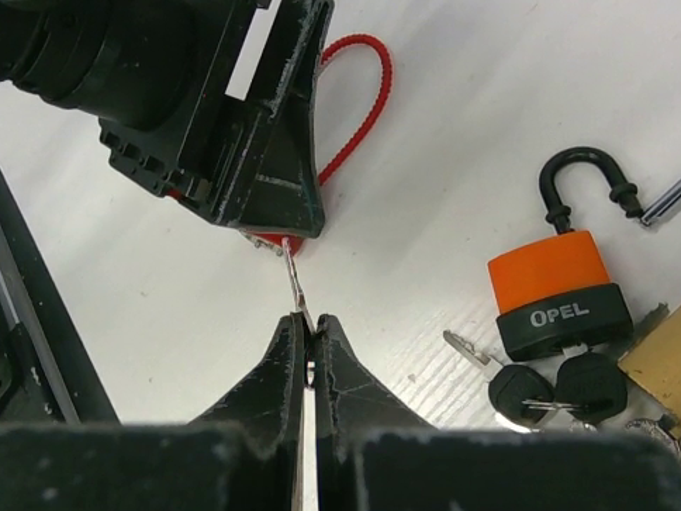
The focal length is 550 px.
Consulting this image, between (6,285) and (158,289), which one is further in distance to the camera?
(6,285)

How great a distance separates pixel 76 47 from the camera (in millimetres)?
174

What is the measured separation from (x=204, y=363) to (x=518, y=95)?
217 mm

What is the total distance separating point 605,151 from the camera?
9.38 inches

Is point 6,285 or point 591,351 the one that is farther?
point 6,285

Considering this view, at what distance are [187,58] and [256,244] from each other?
12.4cm

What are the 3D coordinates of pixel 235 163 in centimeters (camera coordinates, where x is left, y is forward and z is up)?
(4.1, 21.4, 3.6)

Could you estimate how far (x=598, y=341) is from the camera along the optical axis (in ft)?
0.670

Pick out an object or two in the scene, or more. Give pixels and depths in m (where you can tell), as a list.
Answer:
- red lock [277, 245]: 0.291 m
- small silver key [296, 276]

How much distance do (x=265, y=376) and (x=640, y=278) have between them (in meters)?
0.176

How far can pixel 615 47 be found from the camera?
251 millimetres

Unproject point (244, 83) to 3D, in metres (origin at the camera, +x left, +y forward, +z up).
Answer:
(0.065, 0.369, 0.116)

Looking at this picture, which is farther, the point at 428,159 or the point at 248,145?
the point at 428,159

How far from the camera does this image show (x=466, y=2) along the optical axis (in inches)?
11.80

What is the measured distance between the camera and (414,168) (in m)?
0.282

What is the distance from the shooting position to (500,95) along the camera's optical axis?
10.70 inches

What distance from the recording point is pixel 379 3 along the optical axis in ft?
1.084

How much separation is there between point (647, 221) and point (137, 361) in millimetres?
284
